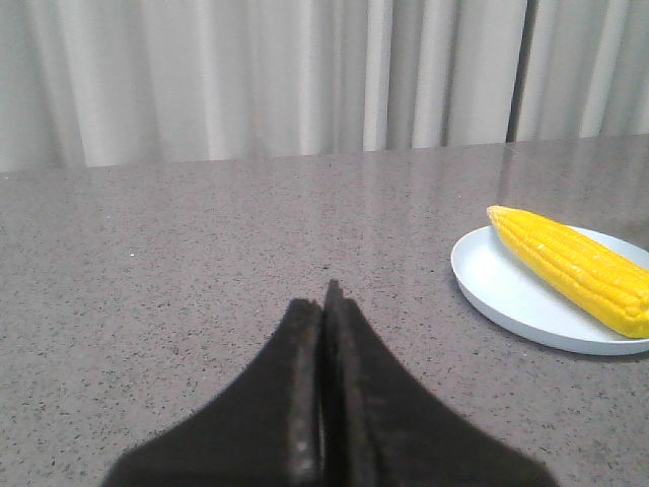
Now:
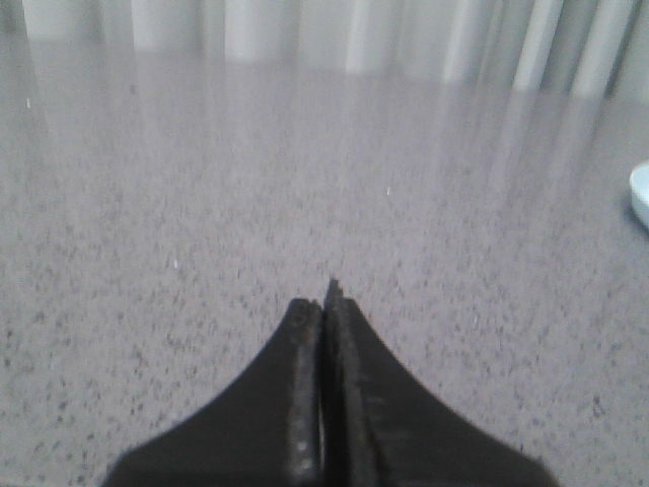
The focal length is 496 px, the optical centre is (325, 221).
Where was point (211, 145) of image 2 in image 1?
[82, 292]
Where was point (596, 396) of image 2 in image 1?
out of view
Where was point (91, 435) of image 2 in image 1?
out of view
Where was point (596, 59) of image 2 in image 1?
[427, 113]
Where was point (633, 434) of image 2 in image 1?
out of view
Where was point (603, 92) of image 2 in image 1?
[439, 138]
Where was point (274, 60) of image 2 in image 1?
[137, 156]
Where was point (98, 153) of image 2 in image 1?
out of view
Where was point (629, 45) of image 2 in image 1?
[451, 96]
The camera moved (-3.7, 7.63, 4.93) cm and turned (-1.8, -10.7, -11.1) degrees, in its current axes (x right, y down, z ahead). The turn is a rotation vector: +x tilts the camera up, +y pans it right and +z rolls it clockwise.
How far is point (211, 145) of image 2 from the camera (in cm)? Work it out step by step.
Same point in image 1: (82, 292)
Lens distortion: small
Without the rotation = (82, 292) rotated by (1.8, 10.7, 11.1) degrees = (182, 236)
Shift in y = 236 - 145 = 91 px
Pixels from centre = 236 - 221 = 15 px
Depth = (focal length * move down - pixels from centre * move ahead) / shift = (496 * 7.63 - 15 * 4.93) / 91 = (3784.48 - 73.95) / 91 = 3710.53 / 91 = 40.8 cm
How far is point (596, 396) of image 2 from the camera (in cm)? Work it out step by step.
Same point in image 1: out of view, so can't triangulate
Depth ≈ 19.9 cm
